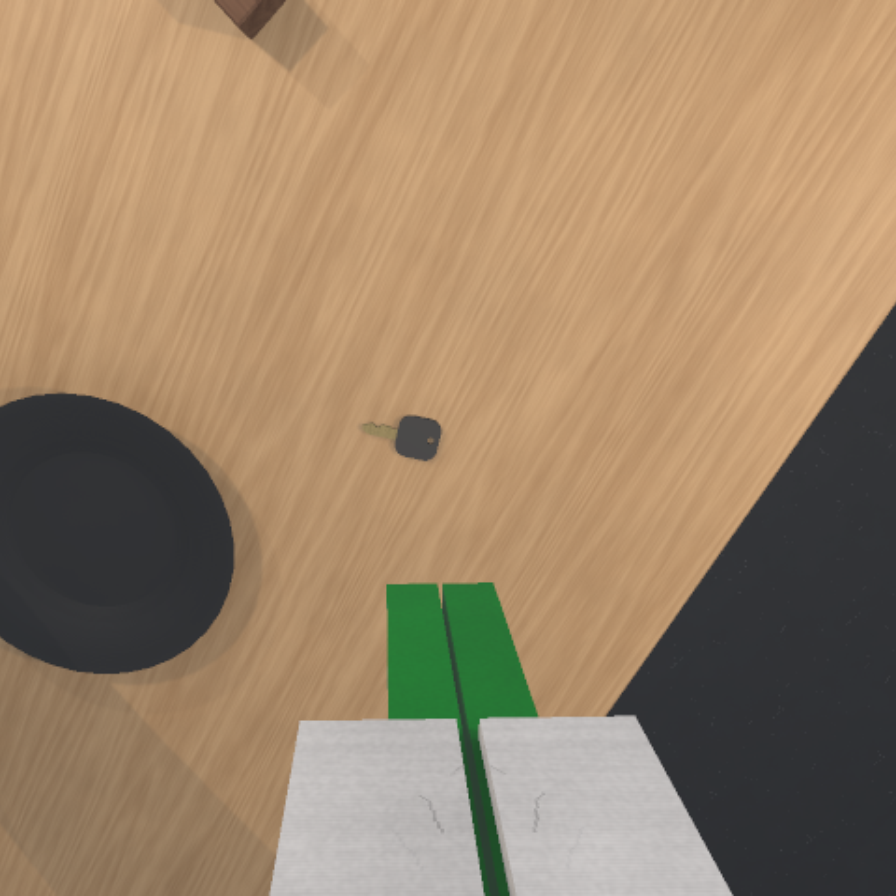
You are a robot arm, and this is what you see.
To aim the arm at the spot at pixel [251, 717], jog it 9.7 cm to the left and 22.5 cm down.
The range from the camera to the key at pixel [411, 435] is 41.8 cm.
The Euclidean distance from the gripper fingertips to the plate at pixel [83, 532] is 36.2 cm.
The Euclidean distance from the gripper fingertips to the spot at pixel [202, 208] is 31.5 cm.
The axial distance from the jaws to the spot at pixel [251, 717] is 29.7 cm.
